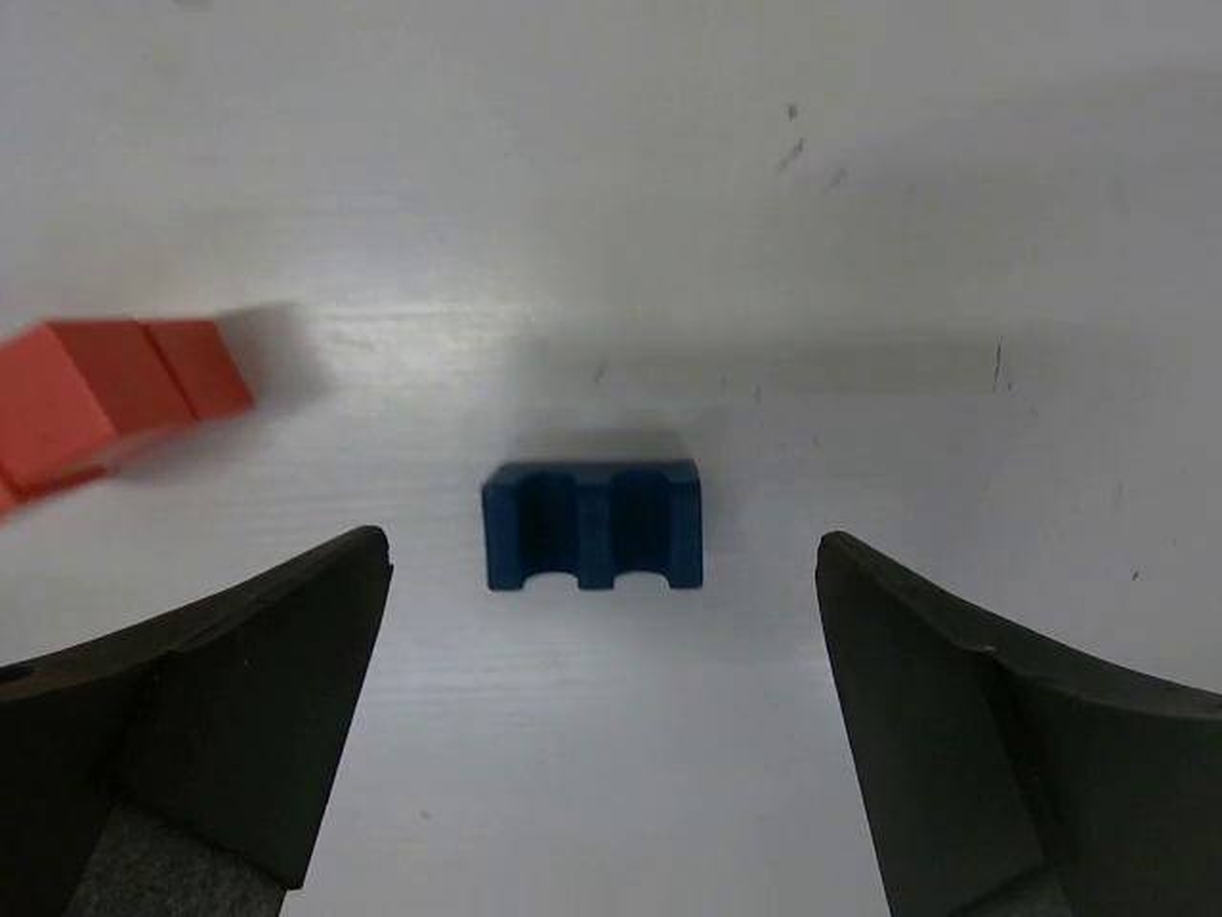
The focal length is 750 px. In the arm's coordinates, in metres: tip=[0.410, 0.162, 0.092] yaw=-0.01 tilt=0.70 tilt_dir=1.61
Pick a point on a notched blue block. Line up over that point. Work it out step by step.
Notched blue block: at (592, 520)
Going straight down, the gripper lands at: (617, 486)
Gap right in the picture ≈ -0.007 m
Gap up in the picture ≈ -0.008 m
Picture right, in the arm's axes = (cos(yaw), sin(yaw)) = (cos(-0.01), sin(-0.01)) = (1.000, -0.010)
Picture up, in the arm's axes = (-sin(yaw), cos(yaw)) = (0.010, 1.000)
Move = gap right × picture right + gap up × picture up = -0.007 × (1.000, -0.010) + (-0.008) × (0.010, 1.000) = (-0.007, -0.008) m
Target = tip + move = (0.410, 0.162) + (-0.007, -0.008) = (0.403, 0.154) m
Distance to move = √((-0.007)² + (-0.008)²) = 0.011 m
Already lined up (within 0.02 m)? 0.011 < 0.02, so yes
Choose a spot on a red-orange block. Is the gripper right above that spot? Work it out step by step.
Red-orange block: at (90, 396)
Going straight down, the gripper lands at: (617, 486)
Gap right in the picture ≈ -0.114 m
Gap up in the picture ≈ 0.029 m
Picture right, in the arm's axes = (cos(yaw), sin(yaw)) = (cos(-0.01), sin(-0.01)) = (1.000, -0.010)
Picture up, in the arm's axes = (-sin(yaw), cos(yaw)) = (0.010, 1.000)
Move = gap right × picture right + gap up × picture up = -0.114 × (1.000, -0.010) + 0.029 × (0.010, 1.000) = (-0.114, 0.030) m
Target = tip + move = (0.410, 0.162) + (-0.114, 0.030) = (0.296, 0.192) m
Distance to move = √((-0.114)² + 0.030²) = 0.118 m
Lined up (within 0.02 m)? 0.118 ≥ 0.02, so no
